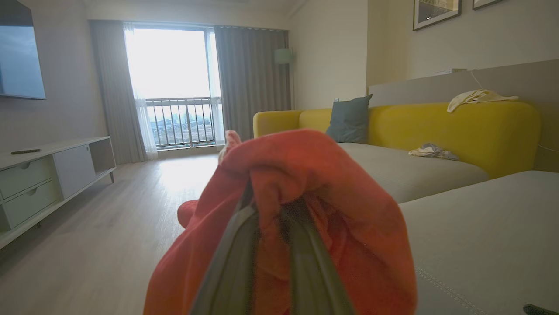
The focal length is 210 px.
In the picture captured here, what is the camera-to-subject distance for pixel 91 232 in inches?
48.77

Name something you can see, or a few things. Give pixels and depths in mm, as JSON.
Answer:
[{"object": "low white cabinet", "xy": [43, 174], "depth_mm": 1151}, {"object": "yellow sofa", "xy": [459, 126], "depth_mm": 1197}, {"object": "teal pillow", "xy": [349, 117], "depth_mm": 1884}]

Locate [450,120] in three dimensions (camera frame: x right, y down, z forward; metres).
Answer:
(1.025, -0.184, 1.245)

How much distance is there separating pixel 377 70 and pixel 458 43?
738mm

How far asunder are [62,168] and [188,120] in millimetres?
2222

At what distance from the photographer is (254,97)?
3671 mm

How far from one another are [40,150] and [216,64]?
103.06 inches

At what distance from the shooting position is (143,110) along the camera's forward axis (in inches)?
119.18

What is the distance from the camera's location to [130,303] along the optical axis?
0.761m

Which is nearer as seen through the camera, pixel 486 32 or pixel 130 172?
pixel 486 32

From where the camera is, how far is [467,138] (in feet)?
3.771

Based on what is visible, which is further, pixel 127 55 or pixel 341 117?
pixel 127 55

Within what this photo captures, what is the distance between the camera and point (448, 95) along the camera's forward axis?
1.467m

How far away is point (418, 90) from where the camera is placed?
5.469ft

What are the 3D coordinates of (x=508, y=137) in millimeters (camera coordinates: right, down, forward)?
(1151, -67, 1012)

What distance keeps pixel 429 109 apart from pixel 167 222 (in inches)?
72.54

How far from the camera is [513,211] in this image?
20.89 inches

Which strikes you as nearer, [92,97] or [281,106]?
[92,97]
